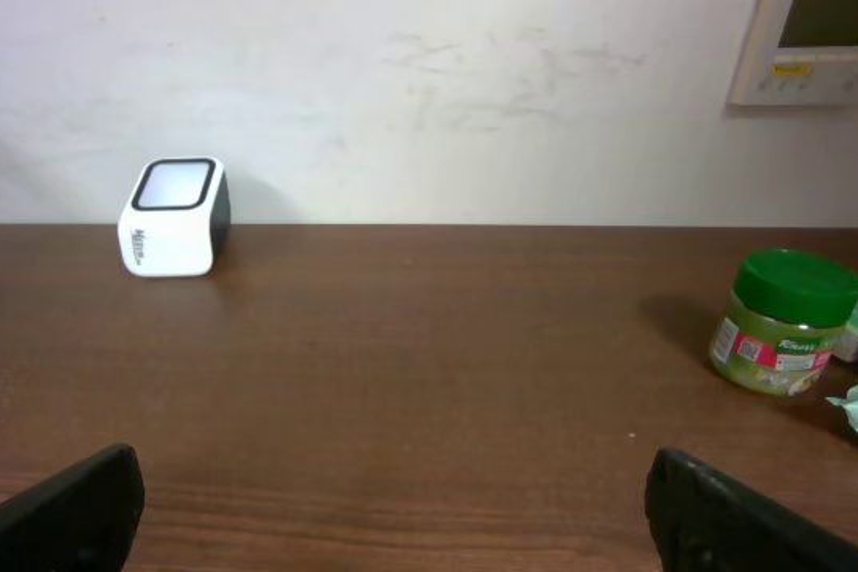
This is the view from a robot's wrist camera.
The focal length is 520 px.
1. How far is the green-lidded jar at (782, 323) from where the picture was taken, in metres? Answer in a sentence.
Along the camera's viewing axis, the green-lidded jar at (782, 323) is 0.328 m out.
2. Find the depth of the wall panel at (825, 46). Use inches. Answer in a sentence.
From where the picture was taken, the wall panel at (825, 46) is about 19.9 in away.
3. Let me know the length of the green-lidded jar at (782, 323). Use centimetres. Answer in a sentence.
In the real world, the longest dimension of the green-lidded jar at (782, 323) is about 9.9 cm.
